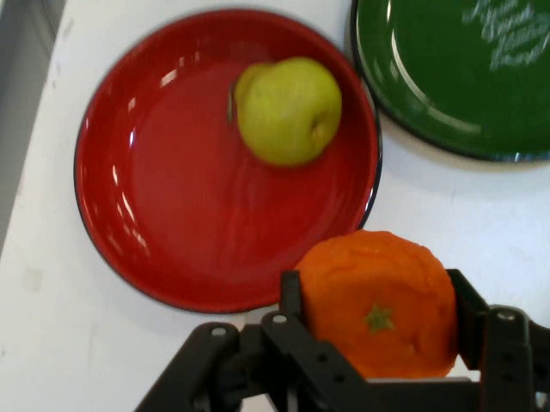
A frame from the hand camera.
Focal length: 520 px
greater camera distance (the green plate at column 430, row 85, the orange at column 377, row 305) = green plate
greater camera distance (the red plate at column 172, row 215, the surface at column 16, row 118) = surface at column 16, row 118
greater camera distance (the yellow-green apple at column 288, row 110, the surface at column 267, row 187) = surface at column 267, row 187
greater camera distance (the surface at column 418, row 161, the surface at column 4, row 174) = surface at column 4, row 174
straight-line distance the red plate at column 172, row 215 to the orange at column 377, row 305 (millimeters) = 308
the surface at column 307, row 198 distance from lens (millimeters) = 416
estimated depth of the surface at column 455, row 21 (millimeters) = 410
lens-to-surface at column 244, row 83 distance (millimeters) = 401
